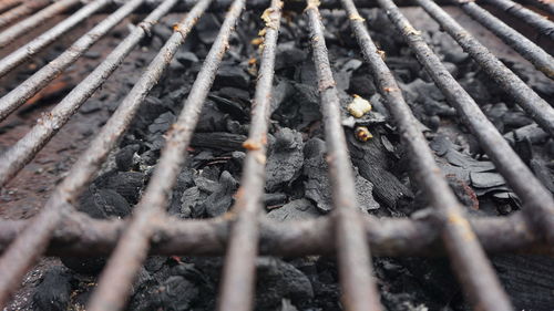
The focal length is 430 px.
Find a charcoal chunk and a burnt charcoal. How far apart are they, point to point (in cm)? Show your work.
Charcoal chunk: pixel (284, 158), depth ~ 28.3 cm
Burnt charcoal: pixel (324, 183), depth ~ 26.4 cm
Offset in the image plane ~ 2.8 cm
Depth offset = 28.3 - 26.4 = 1.9 cm
Total distance = sqrt(offset in the image plane**2 + depth offset**2) = sqrt(2.8**2 + 1.9**2) = 3.4 cm
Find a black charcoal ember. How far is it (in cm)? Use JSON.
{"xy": [378, 169], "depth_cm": 27.5}
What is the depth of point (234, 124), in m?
0.32
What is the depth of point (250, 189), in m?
0.19
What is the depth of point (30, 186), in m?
0.32
